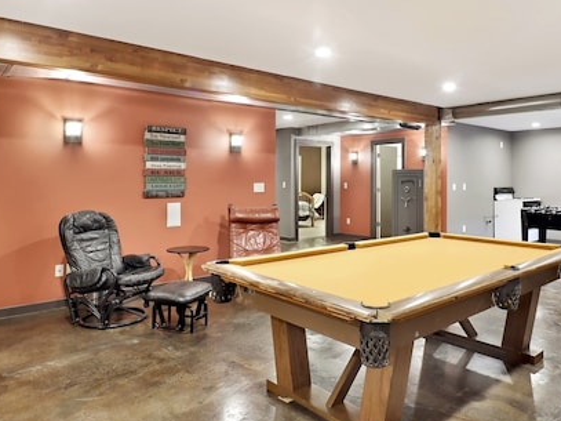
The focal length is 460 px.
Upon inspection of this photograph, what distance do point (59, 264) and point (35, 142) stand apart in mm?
1242

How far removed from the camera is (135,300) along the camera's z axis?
17.3 feet

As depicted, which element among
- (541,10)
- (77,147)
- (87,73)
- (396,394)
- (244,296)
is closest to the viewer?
(396,394)

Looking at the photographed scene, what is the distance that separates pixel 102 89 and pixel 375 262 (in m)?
3.73

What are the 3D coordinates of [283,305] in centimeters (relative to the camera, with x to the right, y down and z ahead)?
(2, 49, 236)

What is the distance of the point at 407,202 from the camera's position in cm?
883

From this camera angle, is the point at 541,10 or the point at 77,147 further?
the point at 77,147

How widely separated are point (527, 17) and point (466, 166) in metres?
5.71

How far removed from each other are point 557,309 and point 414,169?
189 inches

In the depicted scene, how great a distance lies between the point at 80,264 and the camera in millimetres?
4416

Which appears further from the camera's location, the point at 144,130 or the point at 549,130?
the point at 549,130

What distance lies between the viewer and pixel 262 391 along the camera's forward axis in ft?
9.42

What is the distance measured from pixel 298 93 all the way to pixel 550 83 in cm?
304

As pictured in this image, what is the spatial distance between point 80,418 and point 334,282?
1612 mm

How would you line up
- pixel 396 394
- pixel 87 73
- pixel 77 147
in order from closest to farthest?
pixel 396 394, pixel 87 73, pixel 77 147

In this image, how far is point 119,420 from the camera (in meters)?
2.57

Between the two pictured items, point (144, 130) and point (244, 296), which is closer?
point (244, 296)

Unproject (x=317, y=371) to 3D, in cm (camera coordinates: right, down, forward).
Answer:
(26, 113, 315)

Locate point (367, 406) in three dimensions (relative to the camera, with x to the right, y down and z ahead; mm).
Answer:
(436, 979, 2231)

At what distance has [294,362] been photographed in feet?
8.89

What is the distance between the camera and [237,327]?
4.19 meters

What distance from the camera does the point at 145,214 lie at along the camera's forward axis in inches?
215

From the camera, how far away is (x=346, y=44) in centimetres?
402
